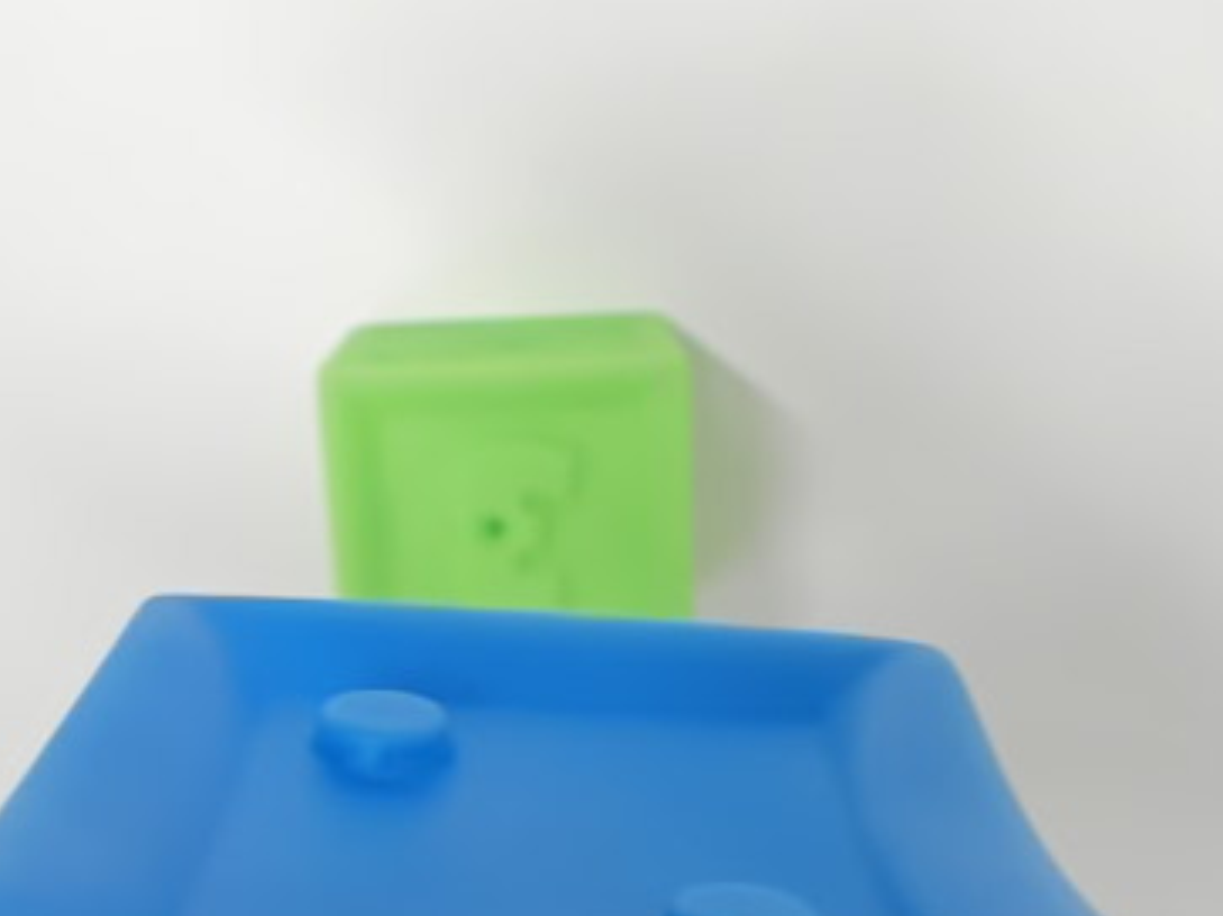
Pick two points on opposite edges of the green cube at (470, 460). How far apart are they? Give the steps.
True size: about 5.4 cm
Edge pixels: (326, 457), (693, 467)
Apparent size = sqrt((693 - 326)^2 + (467 - 457)^2) = 367 px
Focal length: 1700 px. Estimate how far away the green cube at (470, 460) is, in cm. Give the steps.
Distance = focal length * true size / apparent size = 1700 * 5.4 / 367 = 25.0 cm
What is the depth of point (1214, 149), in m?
0.29
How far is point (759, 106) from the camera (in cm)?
28.6
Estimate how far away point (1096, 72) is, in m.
0.28
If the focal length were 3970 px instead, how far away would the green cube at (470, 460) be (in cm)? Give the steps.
Distance = focal length * true size / apparent size = 3970 * 5.4 / 367 = 58.4 cm
